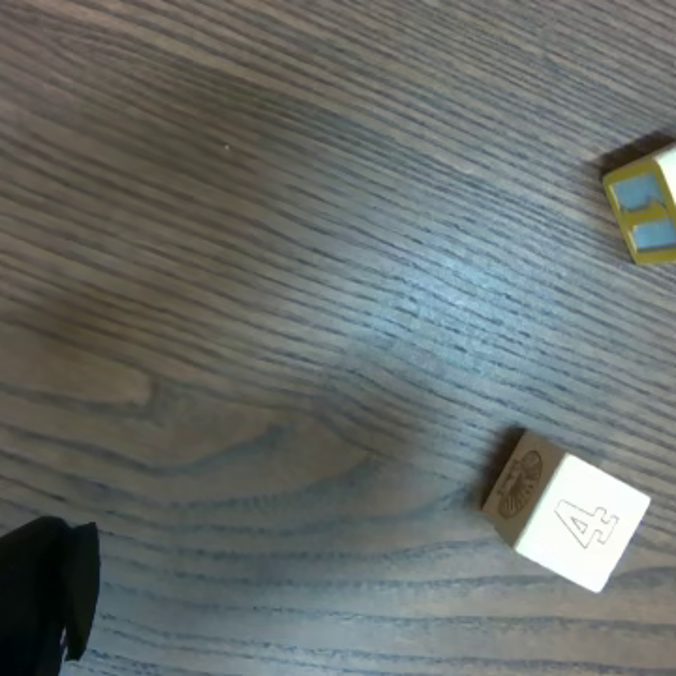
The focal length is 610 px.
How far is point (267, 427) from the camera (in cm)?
18.0
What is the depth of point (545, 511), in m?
0.162
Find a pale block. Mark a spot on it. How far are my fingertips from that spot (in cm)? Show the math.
Where the fingertips would meet: at (368, 555), depth ≈ 9.5 cm
Pale block: at (564, 509), depth ≈ 16.2 cm
Ahead = object depth - fingertip depth = 16.2 - 9.5 = 6.7 cm
Right of the fingertips ≈ 5.1 cm
Down from the fingertips ≈ 1.2 cm
Total distance = sqrt(ahead^2 + right^2 + down^2) = sqrt(6.7^2 + 5.1^2 + 1.2^2) = 8.5 cm
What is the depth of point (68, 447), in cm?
17.2
